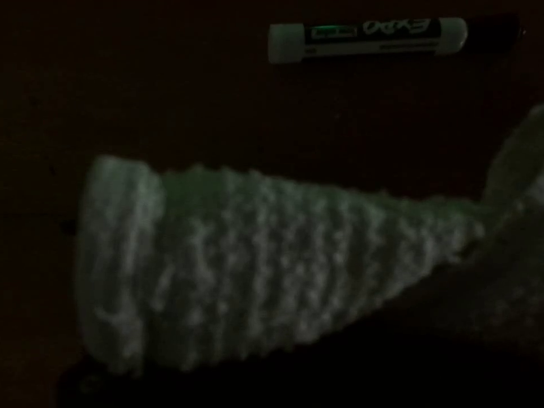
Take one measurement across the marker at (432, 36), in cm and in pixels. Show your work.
Actual span: about 12.2 cm
Endpoints: (267, 44), (523, 32)
Span in the image = sqrt((523 - 267)^2 + (44 - 32)^2) = 256 px
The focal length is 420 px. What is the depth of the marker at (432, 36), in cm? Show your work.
Depth = focal length * actual span / span in the image = 420 * 12.2 / 256 = 20.0 cm
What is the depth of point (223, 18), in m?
0.21
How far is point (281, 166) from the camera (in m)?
0.22
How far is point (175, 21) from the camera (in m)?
0.21
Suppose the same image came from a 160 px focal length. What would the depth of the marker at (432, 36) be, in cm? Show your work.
Depth = focal length * actual span / span in the image = 160 * 12.2 / 256 = 7.6 cm
